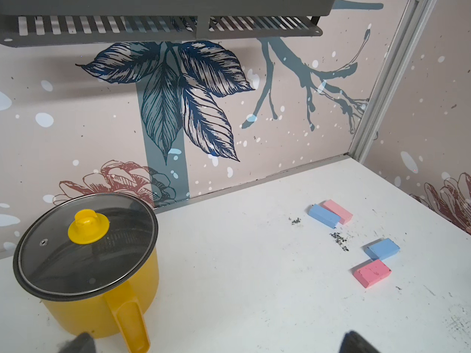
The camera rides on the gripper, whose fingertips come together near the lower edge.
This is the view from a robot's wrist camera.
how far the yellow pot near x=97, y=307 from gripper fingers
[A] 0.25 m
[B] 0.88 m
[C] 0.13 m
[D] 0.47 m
A

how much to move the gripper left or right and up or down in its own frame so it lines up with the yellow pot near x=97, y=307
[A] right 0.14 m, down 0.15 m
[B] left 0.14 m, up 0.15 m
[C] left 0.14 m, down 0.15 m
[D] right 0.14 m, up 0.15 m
C

